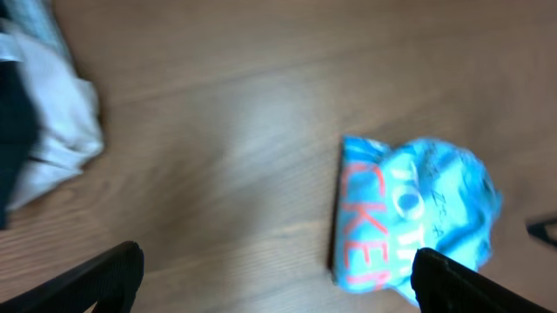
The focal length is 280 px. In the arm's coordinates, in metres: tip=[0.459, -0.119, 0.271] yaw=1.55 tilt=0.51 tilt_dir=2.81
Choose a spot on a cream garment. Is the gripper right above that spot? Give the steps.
Cream garment: pixel (63, 96)
Where the gripper would land: (241, 188)
Error right in the image ~ -0.173 m
Error up in the image ~ 0.095 m
Image right, in the arm's axes = (cos(yaw), sin(yaw)) = (cos(1.55), sin(1.55)) = (0.021, 1.000)
Image up, in the arm's axes = (-sin(yaw), cos(yaw)) = (-1.000, 0.021)
Move = error right * image right + error up * image up = -0.173 * (0.021, 1.000) + 0.095 * (-1.000, 0.021) = (-0.099, -0.171) m
Goal = tip + move = (0.459, -0.119) + (-0.099, -0.171) = (0.360, -0.290) m
Length of the move = sqrt((-0.099)**2 + (-0.171)**2) = 0.198 m
Lined up (within 0.02 m)? 0.198 >= 0.02, so no
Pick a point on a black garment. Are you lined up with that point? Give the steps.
Black garment: pixel (18, 118)
Where the gripper would land: (241, 188)
Error right in the image ~ -0.204 m
Error up in the image ~ 0.072 m
Image right, in the arm's axes = (cos(yaw), sin(yaw)) = (cos(1.55), sin(1.55)) = (0.021, 1.000)
Image up, in the arm's axes = (-sin(yaw), cos(yaw)) = (-1.000, 0.021)
Move = error right * image right + error up * image up = -0.204 * (0.021, 1.000) + 0.072 * (-1.000, 0.021) = (-0.076, -0.202) m
Goal = tip + move = (0.459, -0.119) + (-0.076, -0.202) = (0.383, -0.321) m
Length of the move = sqrt((-0.076)**2 + (-0.202)**2) = 0.216 m
Lined up (within 0.02 m)? 0.216 >= 0.02, so no
